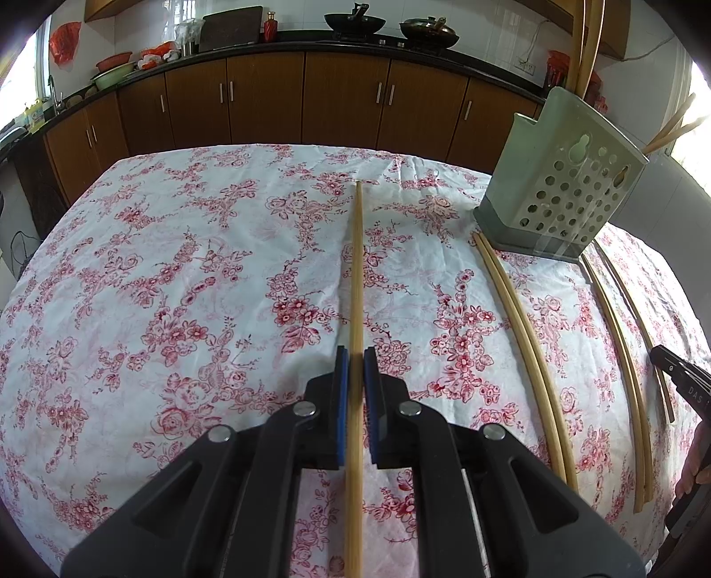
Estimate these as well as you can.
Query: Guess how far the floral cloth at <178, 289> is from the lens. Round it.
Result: That's 14 cm.
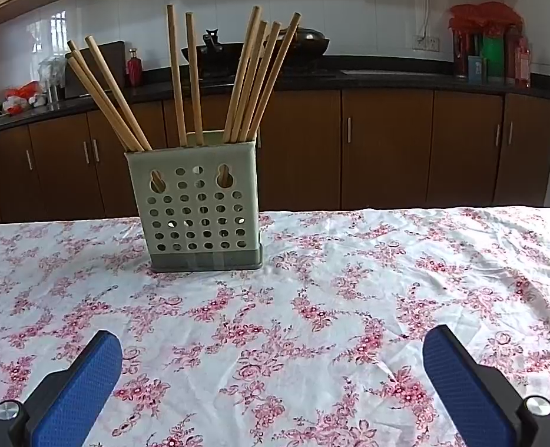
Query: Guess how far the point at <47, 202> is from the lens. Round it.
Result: That's 164 cm.
